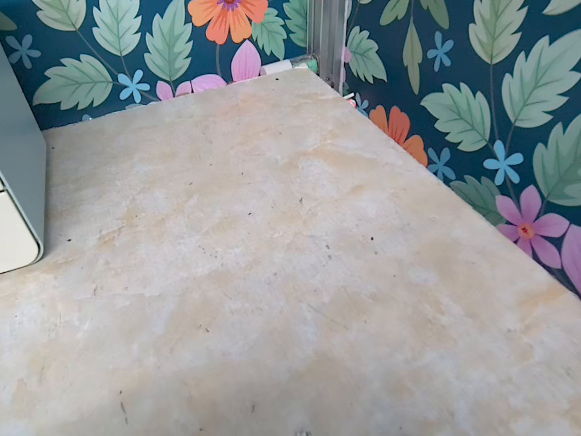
Out of point (249,34) and point (425,176), closest to the camera is point (425,176).
Looking through the camera, point (94,296) is about 24.1 cm away.
From point (94,296) to point (425,176) it is 26.2 cm.
Looking through the camera, point (348,105) is about 43.2 cm away.
Between point (162,217) and point (450,403), the one more in the foreground is point (450,403).
